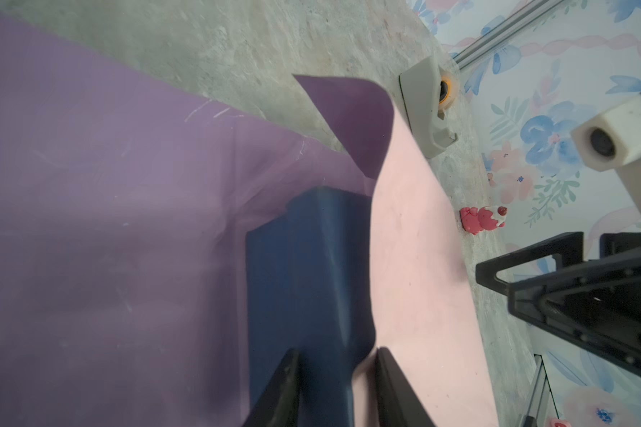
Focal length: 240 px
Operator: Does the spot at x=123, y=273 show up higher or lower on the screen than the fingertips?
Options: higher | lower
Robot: higher
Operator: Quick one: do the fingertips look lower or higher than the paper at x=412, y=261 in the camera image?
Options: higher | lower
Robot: lower
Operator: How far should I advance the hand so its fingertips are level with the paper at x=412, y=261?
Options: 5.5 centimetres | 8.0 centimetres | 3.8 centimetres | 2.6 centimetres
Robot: 3.8 centimetres
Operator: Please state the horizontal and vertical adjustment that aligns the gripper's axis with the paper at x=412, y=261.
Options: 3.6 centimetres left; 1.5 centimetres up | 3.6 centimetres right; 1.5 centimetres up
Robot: 3.6 centimetres right; 1.5 centimetres up
